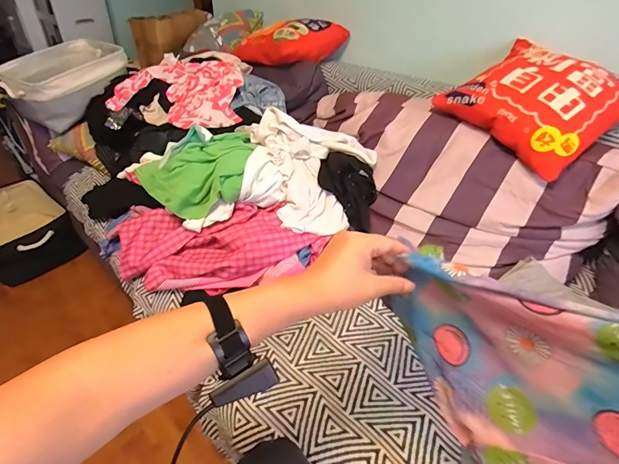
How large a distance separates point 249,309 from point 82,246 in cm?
141.4

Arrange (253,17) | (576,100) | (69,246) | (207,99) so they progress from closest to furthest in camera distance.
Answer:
(576,100) < (207,99) < (69,246) < (253,17)

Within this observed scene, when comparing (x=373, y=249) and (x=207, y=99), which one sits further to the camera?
(x=207, y=99)

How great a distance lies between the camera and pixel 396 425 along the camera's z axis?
676mm

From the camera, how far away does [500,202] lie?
3.104ft

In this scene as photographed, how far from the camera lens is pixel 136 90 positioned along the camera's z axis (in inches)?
50.53

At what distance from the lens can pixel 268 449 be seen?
1.746 ft

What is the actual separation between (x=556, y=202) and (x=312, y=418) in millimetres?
738

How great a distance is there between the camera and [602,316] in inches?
12.55

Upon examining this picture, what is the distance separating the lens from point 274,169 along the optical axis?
0.96 metres

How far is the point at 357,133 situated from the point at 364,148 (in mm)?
62

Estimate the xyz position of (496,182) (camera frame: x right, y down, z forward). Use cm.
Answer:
(46.1, -12.3, 95.5)

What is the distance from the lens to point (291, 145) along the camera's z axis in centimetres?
103.5

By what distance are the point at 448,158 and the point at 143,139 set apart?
3.180ft

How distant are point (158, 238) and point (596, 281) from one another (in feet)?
3.72

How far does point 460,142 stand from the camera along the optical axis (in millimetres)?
1004

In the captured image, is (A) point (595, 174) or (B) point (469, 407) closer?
(B) point (469, 407)

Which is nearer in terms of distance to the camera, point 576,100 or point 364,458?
point 364,458

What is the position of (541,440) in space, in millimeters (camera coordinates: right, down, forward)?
(237, 215, 399)

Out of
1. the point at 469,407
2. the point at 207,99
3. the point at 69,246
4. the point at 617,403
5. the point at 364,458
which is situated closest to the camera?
the point at 617,403

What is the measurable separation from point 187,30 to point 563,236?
1.72m

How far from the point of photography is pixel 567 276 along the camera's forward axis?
951 mm

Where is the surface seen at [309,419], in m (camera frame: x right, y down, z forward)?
(-0.002, 0.347, 0.677)
